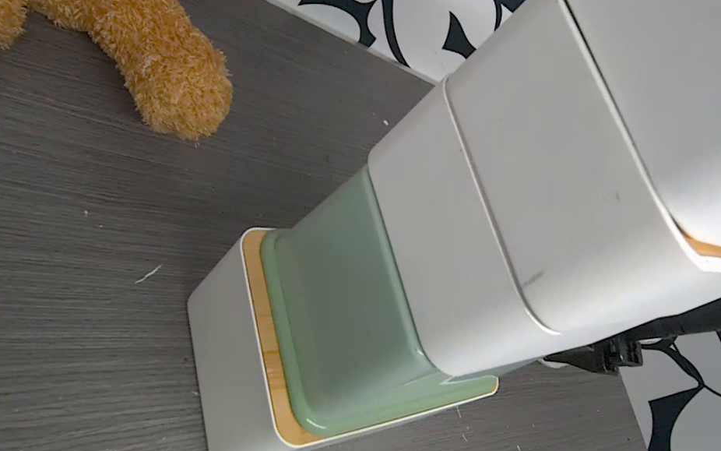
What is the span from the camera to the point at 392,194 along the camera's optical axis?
0.256 metres

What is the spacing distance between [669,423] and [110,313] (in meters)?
0.794

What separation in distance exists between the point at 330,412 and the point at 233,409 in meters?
0.072

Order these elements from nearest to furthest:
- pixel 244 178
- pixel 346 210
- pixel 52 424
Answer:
pixel 346 210, pixel 52 424, pixel 244 178

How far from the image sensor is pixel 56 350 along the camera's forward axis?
0.328 metres

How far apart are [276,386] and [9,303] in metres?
0.170

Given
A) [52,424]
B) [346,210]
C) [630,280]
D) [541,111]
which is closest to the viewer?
[630,280]

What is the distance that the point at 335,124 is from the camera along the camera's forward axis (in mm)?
595

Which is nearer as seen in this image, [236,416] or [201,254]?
[236,416]

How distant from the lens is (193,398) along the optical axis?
1.190 feet

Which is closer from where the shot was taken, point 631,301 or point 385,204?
point 631,301

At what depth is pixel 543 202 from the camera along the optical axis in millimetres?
193

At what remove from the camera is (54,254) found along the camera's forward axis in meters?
0.353

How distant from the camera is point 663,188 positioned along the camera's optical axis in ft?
0.536

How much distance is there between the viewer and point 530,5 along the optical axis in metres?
0.206

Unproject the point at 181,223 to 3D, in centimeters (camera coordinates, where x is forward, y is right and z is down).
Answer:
(42.0, -13.8, 0.0)

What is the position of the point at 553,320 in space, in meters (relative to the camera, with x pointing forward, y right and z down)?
(0.194, 0.075, 0.034)

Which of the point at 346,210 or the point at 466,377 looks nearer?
the point at 466,377

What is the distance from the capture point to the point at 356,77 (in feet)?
2.187

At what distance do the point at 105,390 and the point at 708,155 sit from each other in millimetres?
340

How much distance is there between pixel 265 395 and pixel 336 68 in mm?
446

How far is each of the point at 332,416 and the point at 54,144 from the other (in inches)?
10.66

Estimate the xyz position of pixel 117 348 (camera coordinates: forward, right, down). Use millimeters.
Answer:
(349, -157, 76)
